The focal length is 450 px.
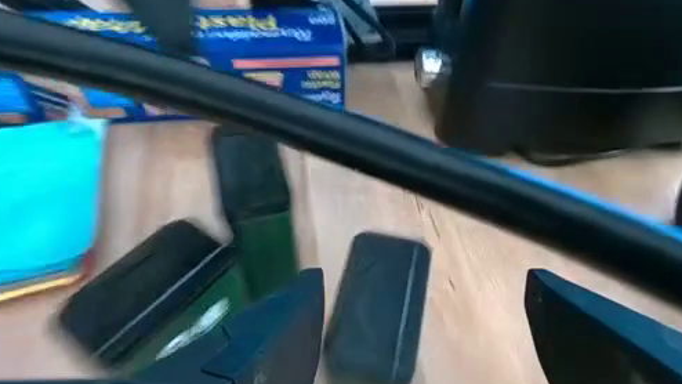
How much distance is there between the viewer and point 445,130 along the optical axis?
0.326 m

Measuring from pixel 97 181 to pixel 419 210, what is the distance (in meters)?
0.200

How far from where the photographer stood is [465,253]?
0.268 m

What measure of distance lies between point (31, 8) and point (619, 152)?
443 millimetres

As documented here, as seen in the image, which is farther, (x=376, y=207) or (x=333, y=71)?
(x=333, y=71)

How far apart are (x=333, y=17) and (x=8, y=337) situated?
0.911 feet

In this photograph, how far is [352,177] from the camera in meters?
0.311

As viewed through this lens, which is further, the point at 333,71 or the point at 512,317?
the point at 333,71

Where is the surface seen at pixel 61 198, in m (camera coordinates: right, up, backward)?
(-0.163, -0.004, -0.278)

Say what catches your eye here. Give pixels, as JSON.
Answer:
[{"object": "dark cable", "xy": [489, 180]}]

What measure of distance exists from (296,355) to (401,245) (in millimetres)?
95

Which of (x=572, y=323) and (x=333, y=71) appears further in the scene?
(x=333, y=71)

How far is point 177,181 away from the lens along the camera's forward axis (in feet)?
1.014

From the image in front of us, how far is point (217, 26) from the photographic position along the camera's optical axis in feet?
1.068

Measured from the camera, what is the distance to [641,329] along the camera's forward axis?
0.219ft

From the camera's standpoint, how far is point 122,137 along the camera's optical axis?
339 mm

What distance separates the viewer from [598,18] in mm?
260

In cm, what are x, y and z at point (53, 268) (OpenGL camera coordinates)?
(-15.0, -4.1, -24.8)
